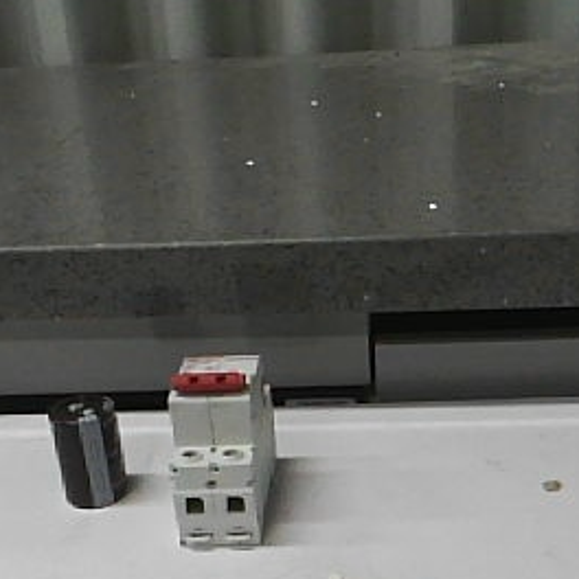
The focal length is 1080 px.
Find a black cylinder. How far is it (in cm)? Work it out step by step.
Location: (82, 422)
Edge pixels: (78, 398), (101, 505)
Size in pixels = sqrt((101 - 78)^2 + (505 - 398)^2) = 109 px
Physical size ≈ 5.1 cm
Distance = focal length * physical size / size in pixels = 1080 * 5.1 / 109 = 50.5 cm
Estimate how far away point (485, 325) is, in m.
0.574
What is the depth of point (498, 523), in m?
0.476
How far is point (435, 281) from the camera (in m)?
0.531
